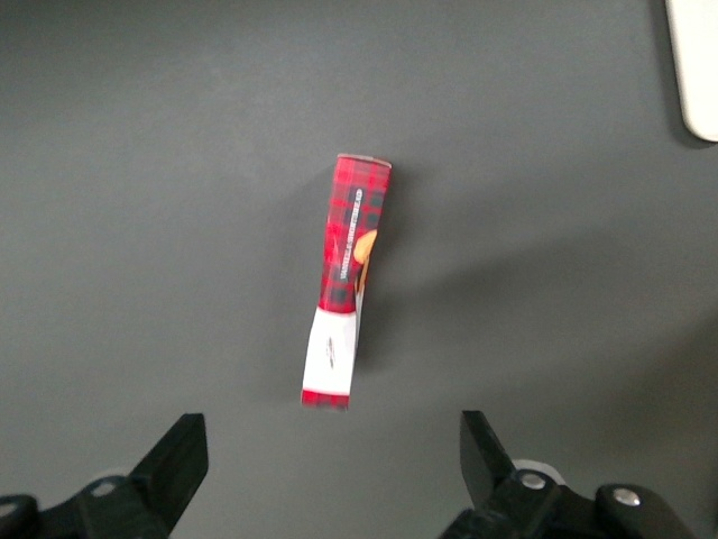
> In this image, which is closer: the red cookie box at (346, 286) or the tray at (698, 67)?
The red cookie box
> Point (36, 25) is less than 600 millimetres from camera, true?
Yes
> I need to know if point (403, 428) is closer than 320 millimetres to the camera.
No
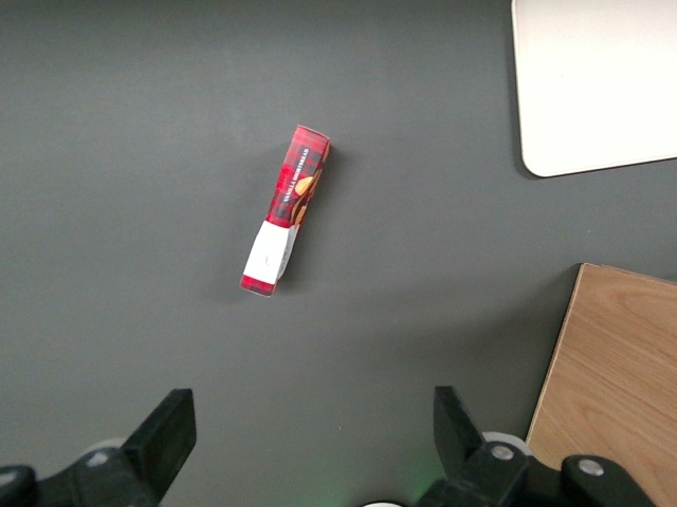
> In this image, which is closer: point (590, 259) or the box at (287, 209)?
The box at (287, 209)
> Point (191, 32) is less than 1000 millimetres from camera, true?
Yes
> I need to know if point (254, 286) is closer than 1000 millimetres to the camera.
Yes
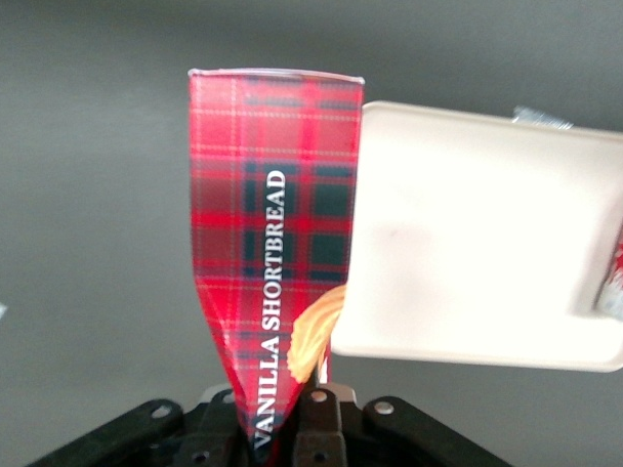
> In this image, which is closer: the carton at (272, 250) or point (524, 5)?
The carton at (272, 250)
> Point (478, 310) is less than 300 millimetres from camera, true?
No
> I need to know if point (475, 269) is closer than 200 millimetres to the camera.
No
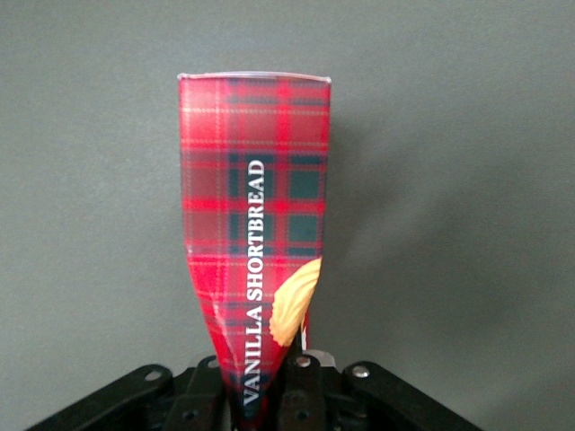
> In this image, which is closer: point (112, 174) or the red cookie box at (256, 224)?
The red cookie box at (256, 224)
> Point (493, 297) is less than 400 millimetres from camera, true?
Yes
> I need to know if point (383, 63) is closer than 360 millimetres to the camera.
Yes
